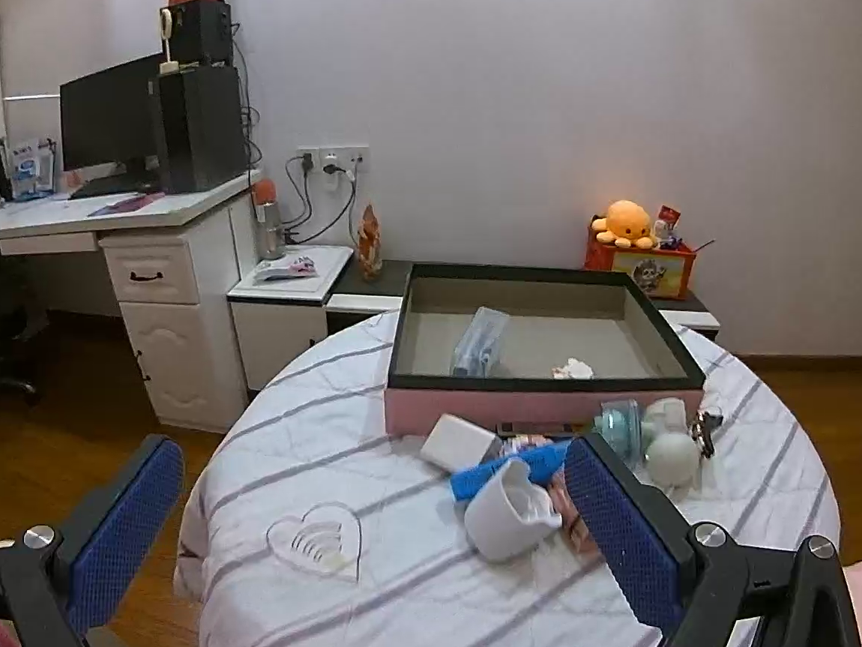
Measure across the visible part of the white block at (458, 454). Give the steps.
Real span ~ 4.2 cm
Edge pixels: (449, 473), (474, 423)
Apparent span = sqrt((474 - 449)**2 + (473 - 423)**2) = 56 px
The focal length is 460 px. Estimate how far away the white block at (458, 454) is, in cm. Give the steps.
Depth = focal length * real span / apparent span = 460 * 4.2 / 56 = 34.5 cm
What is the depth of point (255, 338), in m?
1.376
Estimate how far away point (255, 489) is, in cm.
32.2
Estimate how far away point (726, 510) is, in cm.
25.0
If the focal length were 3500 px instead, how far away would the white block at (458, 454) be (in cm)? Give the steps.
Depth = focal length * real span / apparent span = 3500 * 4.2 / 56 = 262.5 cm
